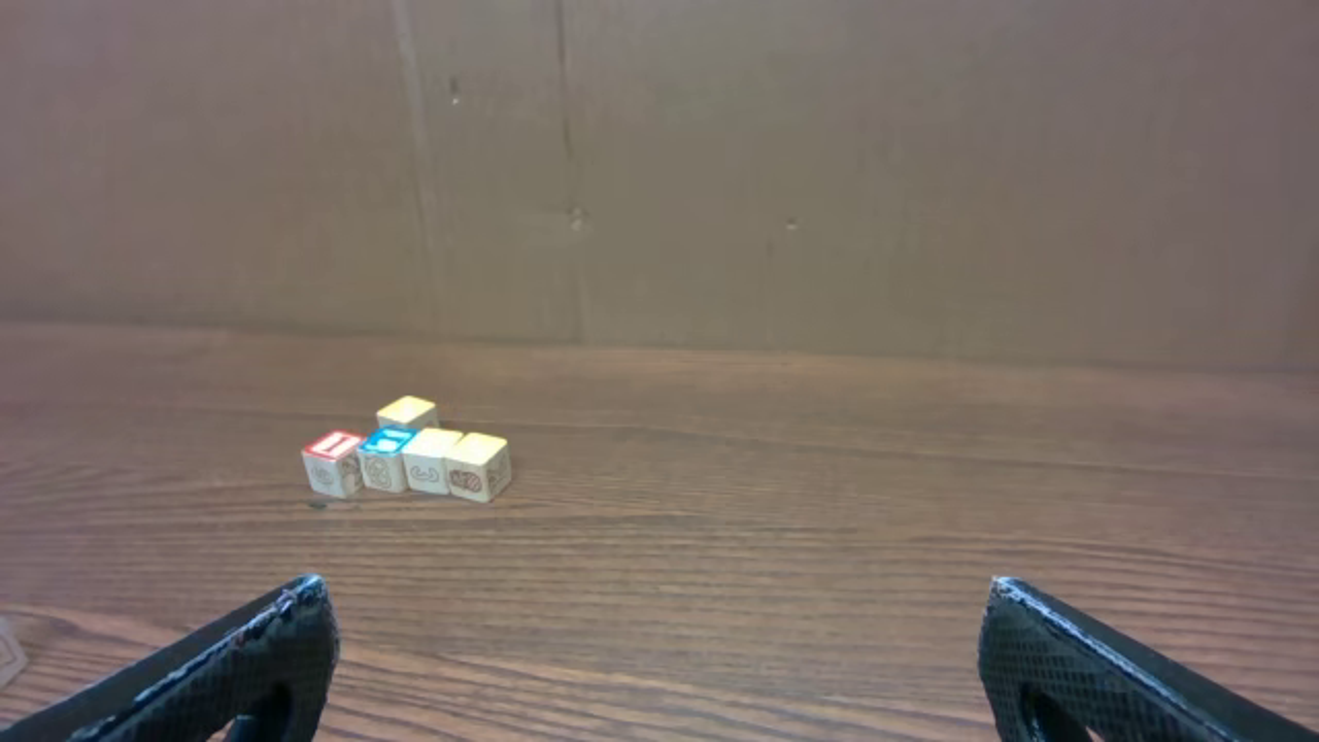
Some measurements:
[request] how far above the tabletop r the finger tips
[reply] 186 mm.
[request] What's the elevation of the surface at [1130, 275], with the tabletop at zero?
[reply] 82 mm.
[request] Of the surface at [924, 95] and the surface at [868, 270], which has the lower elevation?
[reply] The surface at [868, 270].
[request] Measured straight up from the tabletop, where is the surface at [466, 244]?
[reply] 95 mm.
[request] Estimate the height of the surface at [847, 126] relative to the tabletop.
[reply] 199 mm.
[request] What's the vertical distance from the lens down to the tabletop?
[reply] 258 mm.
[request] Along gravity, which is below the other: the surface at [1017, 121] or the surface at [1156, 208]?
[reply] The surface at [1156, 208].
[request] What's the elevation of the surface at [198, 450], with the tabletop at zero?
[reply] 0 mm.
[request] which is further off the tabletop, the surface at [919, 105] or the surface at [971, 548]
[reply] The surface at [919, 105].
